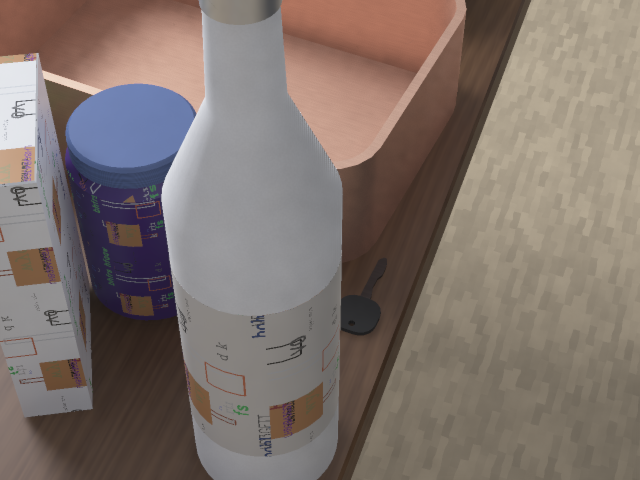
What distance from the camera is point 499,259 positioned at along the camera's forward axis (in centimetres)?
167.7

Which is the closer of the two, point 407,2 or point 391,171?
point 391,171

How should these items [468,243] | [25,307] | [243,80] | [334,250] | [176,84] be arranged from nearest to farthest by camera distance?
[243,80] → [334,250] → [25,307] → [176,84] → [468,243]

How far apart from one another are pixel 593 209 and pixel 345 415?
46.06 inches

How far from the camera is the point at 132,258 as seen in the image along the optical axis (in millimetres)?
644

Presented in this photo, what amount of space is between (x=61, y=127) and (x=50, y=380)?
185mm

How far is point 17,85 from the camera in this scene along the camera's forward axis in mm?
562

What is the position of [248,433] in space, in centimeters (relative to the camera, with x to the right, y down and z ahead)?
(-3.4, 9.2, 56.8)

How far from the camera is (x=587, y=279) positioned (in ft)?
5.419

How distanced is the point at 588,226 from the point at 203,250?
1.315 meters

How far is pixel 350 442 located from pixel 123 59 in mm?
352

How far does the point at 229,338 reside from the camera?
0.515 m

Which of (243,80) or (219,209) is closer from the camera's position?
(243,80)

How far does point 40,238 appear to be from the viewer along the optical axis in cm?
54.6

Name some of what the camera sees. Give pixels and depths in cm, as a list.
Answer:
- jar [126, 192]: 61.1 cm

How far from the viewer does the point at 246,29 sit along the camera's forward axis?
42.0cm

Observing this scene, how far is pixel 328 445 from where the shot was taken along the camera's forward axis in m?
0.610

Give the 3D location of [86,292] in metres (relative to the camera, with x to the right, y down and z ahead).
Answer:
(-0.134, 0.030, 0.685)
